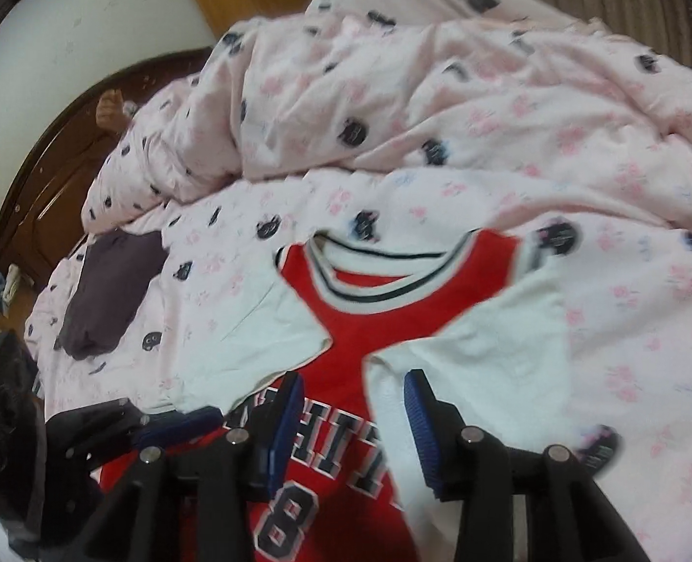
Weighing the dark purple garment seen at (x=107, y=294) against the spot at (x=576, y=407) for camera distance, the nearer is the spot at (x=576, y=407).
Given the spot at (x=272, y=94) and the spot at (x=381, y=374), the farther one from the lens is the spot at (x=272, y=94).
From the viewpoint of this photo, the folded-in white sleeve seen at (x=464, y=363) is 14.9cm away.
